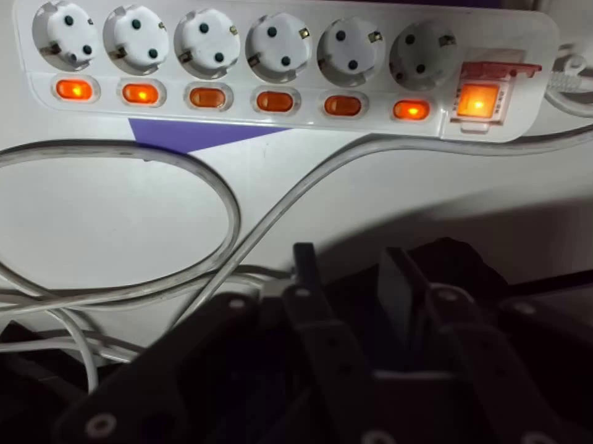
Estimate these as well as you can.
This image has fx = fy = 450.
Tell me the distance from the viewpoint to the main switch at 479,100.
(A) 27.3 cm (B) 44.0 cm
(A)
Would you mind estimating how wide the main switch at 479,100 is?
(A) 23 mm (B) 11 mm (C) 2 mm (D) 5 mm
(A)
